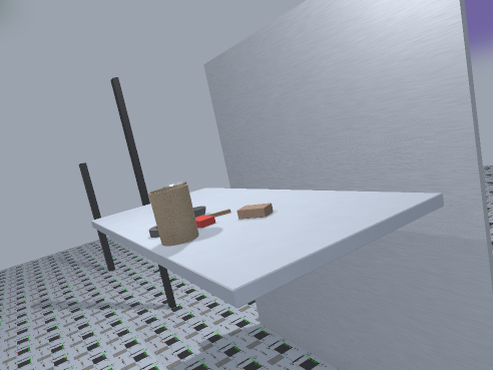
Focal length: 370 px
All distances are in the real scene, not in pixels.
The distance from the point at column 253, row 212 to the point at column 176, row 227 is 8.2 inches.
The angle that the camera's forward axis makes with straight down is 82 degrees.
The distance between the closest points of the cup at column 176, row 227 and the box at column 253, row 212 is 4.8 inches.
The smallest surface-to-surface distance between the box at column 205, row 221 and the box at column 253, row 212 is 2.5 inches.
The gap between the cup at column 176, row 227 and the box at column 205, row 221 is 1.4 inches.
